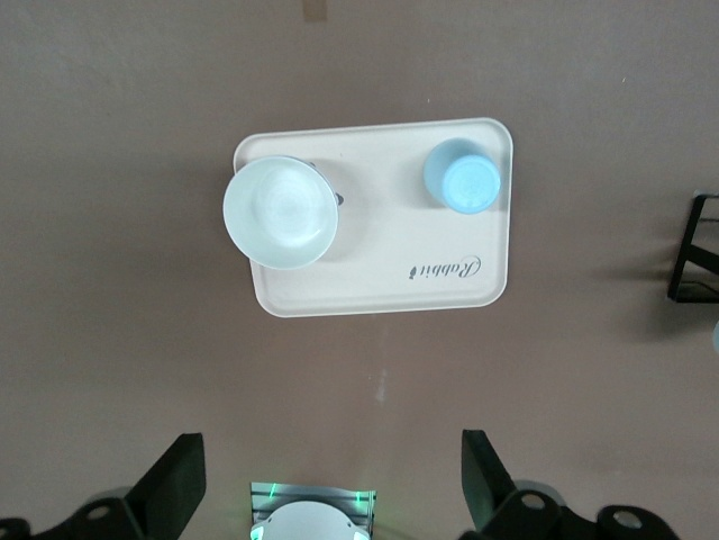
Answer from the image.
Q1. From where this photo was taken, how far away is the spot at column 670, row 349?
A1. Approx. 565 mm

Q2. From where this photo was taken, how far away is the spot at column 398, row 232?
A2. Approx. 516 mm

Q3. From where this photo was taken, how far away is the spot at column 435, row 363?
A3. Approx. 581 mm

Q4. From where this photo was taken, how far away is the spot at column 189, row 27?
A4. Approx. 444 mm

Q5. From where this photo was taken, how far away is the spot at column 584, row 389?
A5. Approx. 590 mm

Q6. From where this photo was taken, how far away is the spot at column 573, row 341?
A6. Approx. 564 mm

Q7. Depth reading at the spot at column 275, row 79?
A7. Approx. 460 mm

